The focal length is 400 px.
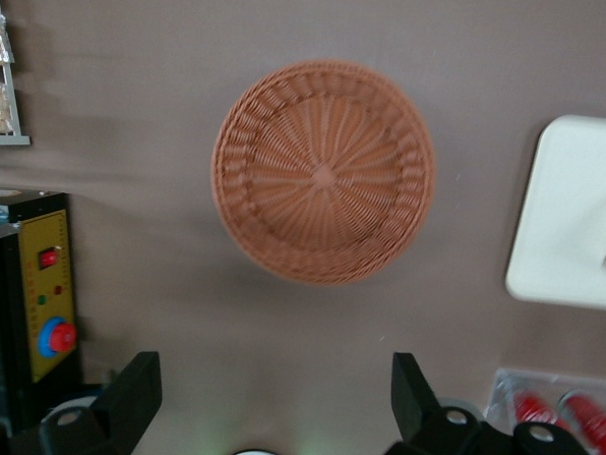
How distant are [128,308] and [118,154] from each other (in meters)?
0.24

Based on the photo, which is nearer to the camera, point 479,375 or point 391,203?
point 391,203

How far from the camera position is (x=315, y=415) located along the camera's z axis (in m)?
0.66

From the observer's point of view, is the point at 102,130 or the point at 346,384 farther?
the point at 346,384

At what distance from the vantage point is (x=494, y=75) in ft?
1.74

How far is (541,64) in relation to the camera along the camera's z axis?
523 mm

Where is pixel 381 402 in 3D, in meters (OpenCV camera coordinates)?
(0.132, 0.292, 0.651)

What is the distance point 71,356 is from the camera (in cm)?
63.3

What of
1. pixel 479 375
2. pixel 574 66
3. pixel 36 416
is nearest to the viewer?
pixel 574 66

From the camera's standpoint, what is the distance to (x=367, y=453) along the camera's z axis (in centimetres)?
67.4

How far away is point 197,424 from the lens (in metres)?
0.68

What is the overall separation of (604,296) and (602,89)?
30.3 cm

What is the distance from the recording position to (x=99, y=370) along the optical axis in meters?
0.66

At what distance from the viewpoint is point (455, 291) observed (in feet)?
1.97

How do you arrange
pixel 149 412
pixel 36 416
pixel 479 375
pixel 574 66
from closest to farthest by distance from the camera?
pixel 149 412, pixel 574 66, pixel 36 416, pixel 479 375

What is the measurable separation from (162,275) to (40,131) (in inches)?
10.70

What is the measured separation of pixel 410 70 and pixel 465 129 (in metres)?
0.11

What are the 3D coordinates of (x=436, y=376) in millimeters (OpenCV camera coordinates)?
(218, 242, 635)

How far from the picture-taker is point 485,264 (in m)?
0.59

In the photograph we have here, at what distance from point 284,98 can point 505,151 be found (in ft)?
1.04

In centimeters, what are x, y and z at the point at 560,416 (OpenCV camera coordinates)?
(41.0, 30.1, 61.4)

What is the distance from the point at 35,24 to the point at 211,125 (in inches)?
10.67

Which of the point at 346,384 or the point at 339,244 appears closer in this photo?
the point at 339,244
